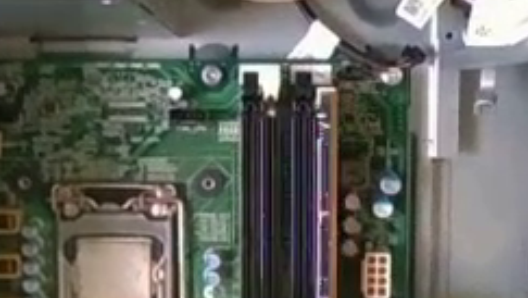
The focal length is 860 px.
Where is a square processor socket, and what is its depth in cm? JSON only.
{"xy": [116, 231], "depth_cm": 34.7}
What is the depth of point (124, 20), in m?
0.27
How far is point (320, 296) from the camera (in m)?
0.34
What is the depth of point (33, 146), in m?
0.35
